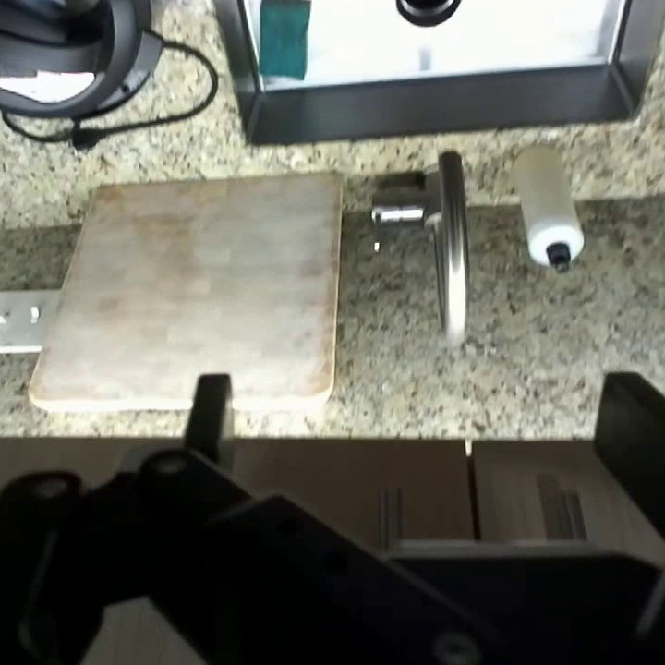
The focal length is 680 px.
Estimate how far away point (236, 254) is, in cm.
92.5
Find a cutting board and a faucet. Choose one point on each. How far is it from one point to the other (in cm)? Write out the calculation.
Cutting board: pixel (205, 295), depth: about 89.3 cm
Faucet: pixel (450, 248), depth: about 65.1 cm
Gap in the image plane: about 26.9 cm
Depth gap = 89.3 - 65.1 = 24.2 cm
Straight-line distance = sqrt(gap in the image plane^2 + depth gap^2) = sqrt(26.9^2 + 24.2^2) = 36.2 cm
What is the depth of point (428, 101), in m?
0.980
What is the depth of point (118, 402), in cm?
82.1
